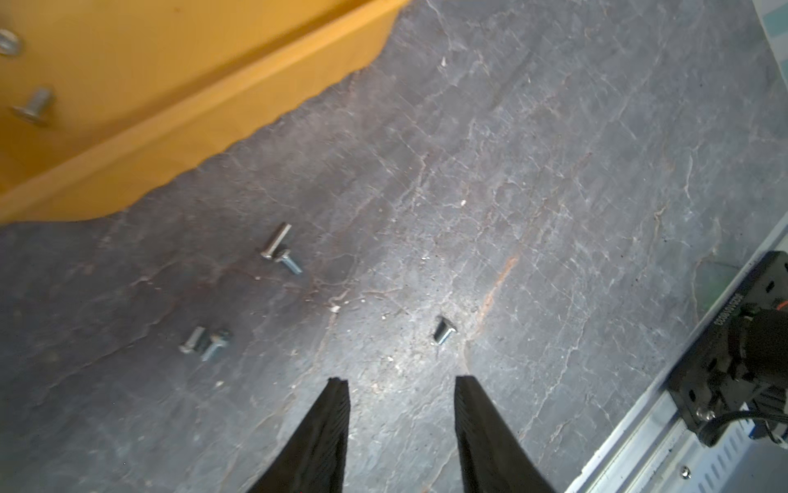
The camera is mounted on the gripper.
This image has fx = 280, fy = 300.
1. Distance the end effector must still advance to come level with the yellow storage box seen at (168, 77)? Tell me briefly.
About 10.9 cm, forward only.
2. Figure out the distance from the fingertips to the small silver screw seen at (220, 339). Answer in a sentence.
It measures 11.0 cm.
3. Sideways and up-down adjustment to point the claw at the yellow storage box? Answer in a sentence.
Shift it 12.5 cm to the left and 9.4 cm up.
